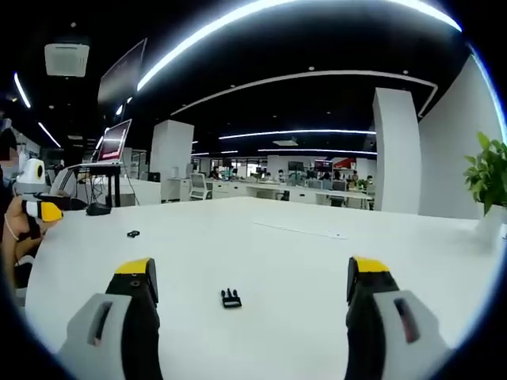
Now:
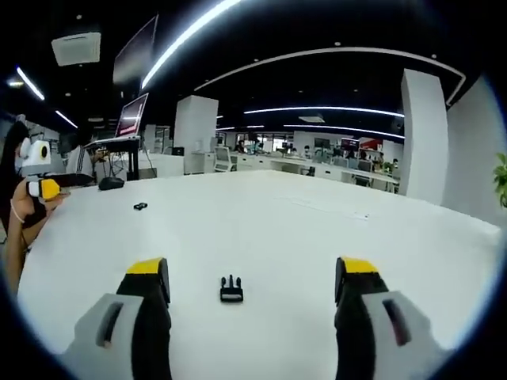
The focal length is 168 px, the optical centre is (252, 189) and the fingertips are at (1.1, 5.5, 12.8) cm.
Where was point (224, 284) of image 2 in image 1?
[224, 295]
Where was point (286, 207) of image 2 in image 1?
[265, 232]
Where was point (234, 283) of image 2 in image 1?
[232, 294]
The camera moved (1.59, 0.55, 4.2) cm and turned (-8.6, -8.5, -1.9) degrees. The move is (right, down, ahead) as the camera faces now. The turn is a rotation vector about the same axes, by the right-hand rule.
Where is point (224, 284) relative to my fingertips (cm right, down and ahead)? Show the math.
In image 1: (224, 295)
Lens distortion: too large to triangulate
Estimated depth: about 13.6 cm
Right of the camera: about -2.6 cm
Down from the camera: about 8.8 cm
Offset = (right, down, depth) - fingertips = (-2.6, 8.8, 13.6) - (1.1, 5.5, 12.8) = (-3.7, 3.3, 0.8) cm
Between the fingers? no
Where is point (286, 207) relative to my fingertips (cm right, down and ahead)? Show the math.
In image 1: (265, 232)
Lens distortion: small
Corrected for the turn = (265, 232) rotated by (8.6, 8.5, 1.9) degrees = (289, 207)
Shift in x = 289 - 286 = 3 px, too small to triangulate
Estimated depth: about 37.0 cm
Right of the camera: about 7.6 cm
Down from the camera: about 4.1 cm
Offset = (right, down, depth) - fingertips = (7.6, 4.1, 37.0) - (1.1, 5.5, 12.8) = (6.5, -1.4, 24.2) cm
Between the fingers? no
